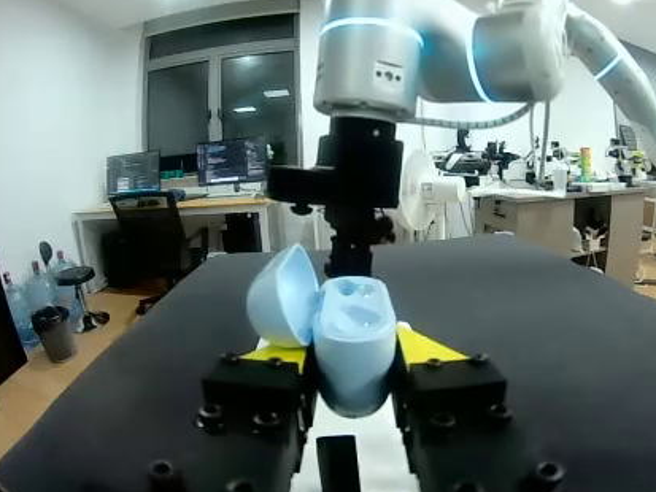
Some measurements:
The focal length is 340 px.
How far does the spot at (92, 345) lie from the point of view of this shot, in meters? About 1.553 m.
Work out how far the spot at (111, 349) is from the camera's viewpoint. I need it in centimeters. About 31.2 cm.
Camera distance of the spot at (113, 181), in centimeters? About 231.4 cm.
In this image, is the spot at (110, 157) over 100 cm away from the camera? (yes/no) Yes.
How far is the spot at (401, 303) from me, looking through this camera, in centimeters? About 41.6 cm.
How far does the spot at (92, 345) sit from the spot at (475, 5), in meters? About 3.938 m.
